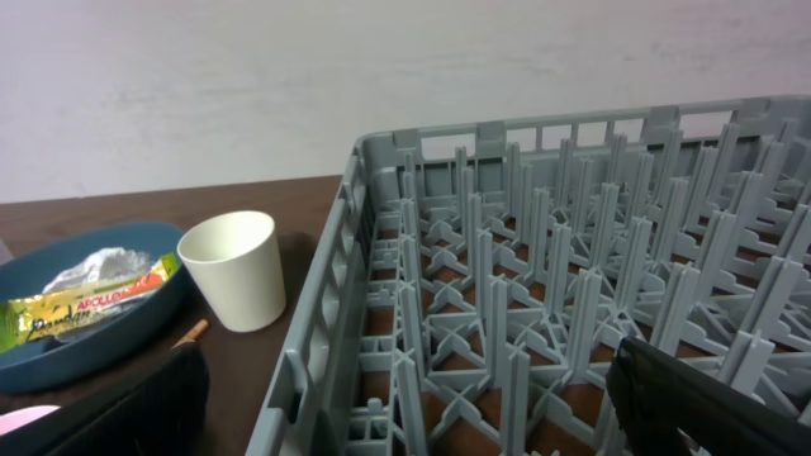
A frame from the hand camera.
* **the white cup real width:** 6.5cm
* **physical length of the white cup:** 10.1cm
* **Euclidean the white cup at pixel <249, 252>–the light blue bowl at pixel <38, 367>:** 16.2cm
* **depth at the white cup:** 30.5cm
